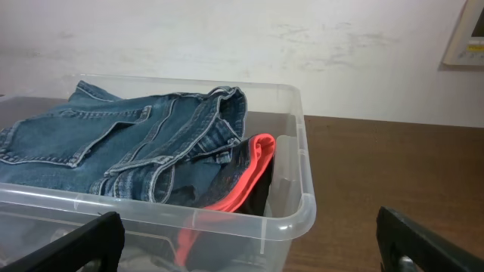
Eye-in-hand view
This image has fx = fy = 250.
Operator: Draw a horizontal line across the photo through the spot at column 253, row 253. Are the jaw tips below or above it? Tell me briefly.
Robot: The jaw tips appear above the spot at column 253, row 253 in the photo.
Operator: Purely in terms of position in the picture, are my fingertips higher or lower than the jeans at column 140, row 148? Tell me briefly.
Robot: In the picture, the fingertips appear lower than the jeans at column 140, row 148.
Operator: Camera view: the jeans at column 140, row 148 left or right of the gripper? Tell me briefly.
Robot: It's left for the jeans at column 140, row 148.
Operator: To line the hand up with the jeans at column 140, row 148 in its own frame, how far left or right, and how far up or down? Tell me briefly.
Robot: Move 105 mm left and 48 mm down.
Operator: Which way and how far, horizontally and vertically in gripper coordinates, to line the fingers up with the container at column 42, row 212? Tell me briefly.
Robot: The gripper should go 136 mm left and 47 mm down.
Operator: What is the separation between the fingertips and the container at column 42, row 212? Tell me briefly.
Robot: roughly 154 mm
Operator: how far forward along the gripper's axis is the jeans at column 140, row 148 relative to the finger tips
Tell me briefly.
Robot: 155 mm in the pointing direction.
